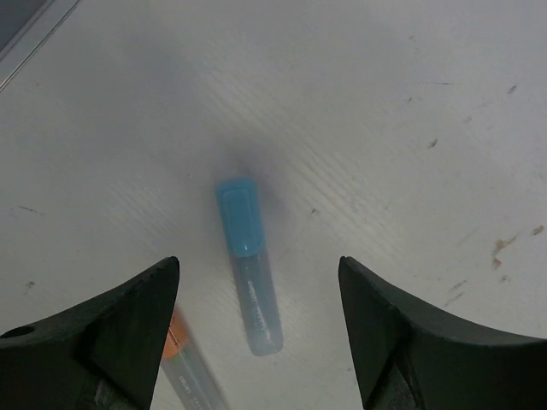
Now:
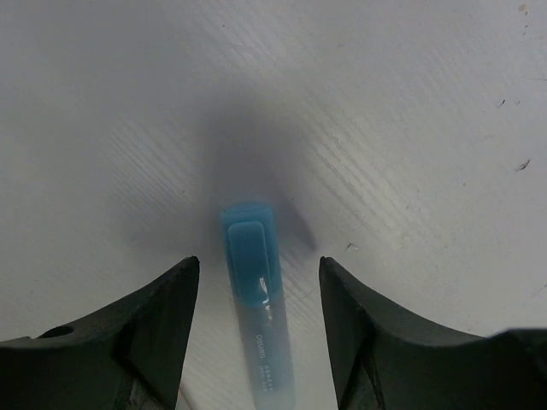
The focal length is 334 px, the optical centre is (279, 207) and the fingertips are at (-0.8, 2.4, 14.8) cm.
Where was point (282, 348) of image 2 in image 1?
[268, 292]
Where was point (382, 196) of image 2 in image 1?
[333, 171]
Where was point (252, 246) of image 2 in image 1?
[240, 207]
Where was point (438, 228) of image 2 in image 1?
[378, 193]
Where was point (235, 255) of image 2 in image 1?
[227, 214]
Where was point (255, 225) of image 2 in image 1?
[241, 191]
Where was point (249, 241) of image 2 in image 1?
[238, 203]
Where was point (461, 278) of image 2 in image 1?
[402, 233]
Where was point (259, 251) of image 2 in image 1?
[245, 211]
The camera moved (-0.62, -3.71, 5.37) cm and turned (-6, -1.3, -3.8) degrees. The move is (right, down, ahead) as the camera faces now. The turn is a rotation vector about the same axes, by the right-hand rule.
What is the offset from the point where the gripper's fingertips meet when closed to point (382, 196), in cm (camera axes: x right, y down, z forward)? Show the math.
In image 1: (333, 171)
Lens distortion: small
Corrected for the turn = (333, 171) rotated by (6, 1.3, 3.8) degrees = (345, 139)
Parallax in y = 139 - 196 = -57 px
Pixels from centre = 139 - 207 = -68 px
Depth = (focal length · move down - pixels from centre · move ahead) / parallax = (334 · (-3.71) - (-68) · 5.37) / (-57) = (-1239.14 - (-365.16)) / (-57) = -873.98 / (-57) = 15.3 cm
Right of the camera = (x - centre x) · depth / focal length = (382 - 279) · 15.3 / 334 = 4.7 cm
Down from the camera = (y - centre y) · depth / focal length = (196 - 207) · 15.3 / 334 = -0.5 cm
From the fingertips = (right, down, depth) - fingertips = (4.7, -0.5, 15.3) - (-0.8, 2.4, 14.8) = (5.5, -2.9, 0.5) cm
Between the fingers? no
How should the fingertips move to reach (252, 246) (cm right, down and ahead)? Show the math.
In image 1: (240, 207)
Lens distortion: small
Corrected for the turn = (240, 207) rotated by (6, 1.3, 3.8) degrees = (249, 170)
Parallax in y = 170 - 246 = -76 px
Pixels from centre = 170 - 207 = -37 px
Depth = (focal length · move down - pixels from centre · move ahead) / parallax = (334 · (-3.71) - (-37) · 5.37) / (-76) = (-1239.14 - (-198.69)) / (-76) = -1040.45 / (-76) = 13.7 cm
Right of the camera = (x - centre x) · depth / focal length = (252 - 279) · 13.7 / 334 = -1.1 cm
Down from the camera = (y - centre y) · depth / focal length = (246 - 207) · 13.7 / 334 = 1.6 cm
From the fingertips = (right, down, depth) - fingertips = (-1.1, 1.6, 13.7) - (-0.8, 2.4, 14.8) = (-0.3, -0.8, -1.1) cm
Between the fingers? maybe
